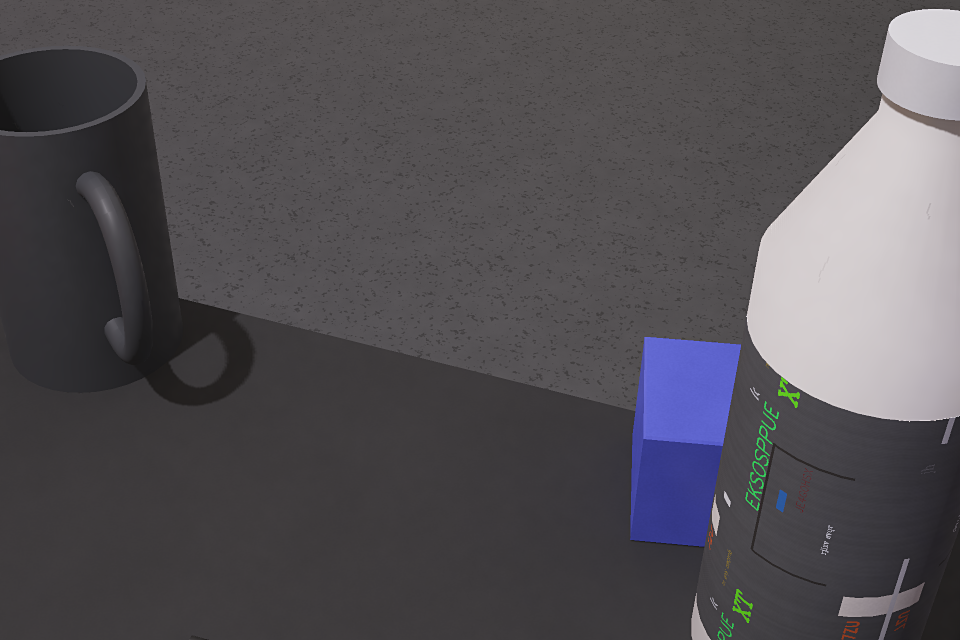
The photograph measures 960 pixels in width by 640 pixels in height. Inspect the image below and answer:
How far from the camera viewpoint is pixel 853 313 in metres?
0.31

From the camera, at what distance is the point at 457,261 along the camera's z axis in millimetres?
1841

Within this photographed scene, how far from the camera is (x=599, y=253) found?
1.86 metres

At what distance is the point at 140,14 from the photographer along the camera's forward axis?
2461mm

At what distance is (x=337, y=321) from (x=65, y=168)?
1.28 metres

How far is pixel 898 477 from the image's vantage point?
331 millimetres

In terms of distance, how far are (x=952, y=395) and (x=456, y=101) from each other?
6.381 feet

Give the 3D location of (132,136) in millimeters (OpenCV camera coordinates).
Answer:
(-124, -65, 466)

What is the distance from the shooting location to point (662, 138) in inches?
83.83

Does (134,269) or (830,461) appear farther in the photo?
(134,269)

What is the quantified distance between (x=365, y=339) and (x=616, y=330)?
33.0cm

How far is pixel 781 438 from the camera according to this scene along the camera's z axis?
340 millimetres

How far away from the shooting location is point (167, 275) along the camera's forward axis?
0.51 m

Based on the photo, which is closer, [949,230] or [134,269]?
[949,230]

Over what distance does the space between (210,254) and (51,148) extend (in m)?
1.42

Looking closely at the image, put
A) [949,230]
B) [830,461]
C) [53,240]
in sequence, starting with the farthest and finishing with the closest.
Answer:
[53,240] > [830,461] > [949,230]

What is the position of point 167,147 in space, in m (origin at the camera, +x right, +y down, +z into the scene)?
(-0.496, -0.274, 2.074)

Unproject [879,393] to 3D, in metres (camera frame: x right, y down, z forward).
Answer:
(0.096, 0.018, 0.316)

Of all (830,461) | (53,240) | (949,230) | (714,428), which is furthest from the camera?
(53,240)

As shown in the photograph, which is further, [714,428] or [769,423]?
[714,428]

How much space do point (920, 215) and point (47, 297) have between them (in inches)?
12.58

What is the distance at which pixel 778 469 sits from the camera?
346mm

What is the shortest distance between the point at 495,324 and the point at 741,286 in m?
0.35
